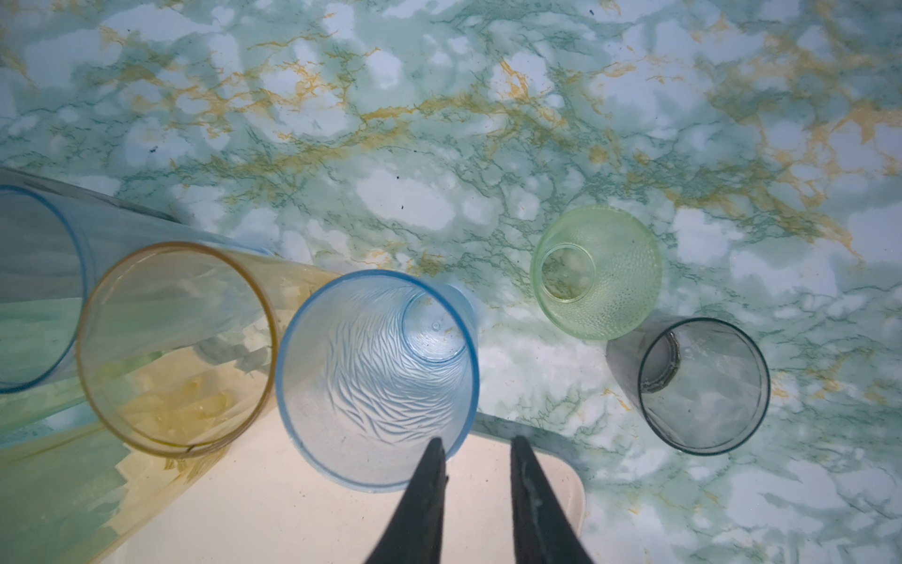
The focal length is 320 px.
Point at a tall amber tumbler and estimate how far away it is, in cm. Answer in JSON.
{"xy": [183, 400], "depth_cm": 15.4}
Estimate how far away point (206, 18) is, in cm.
28.1
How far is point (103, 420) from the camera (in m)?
0.128
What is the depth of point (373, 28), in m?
0.274
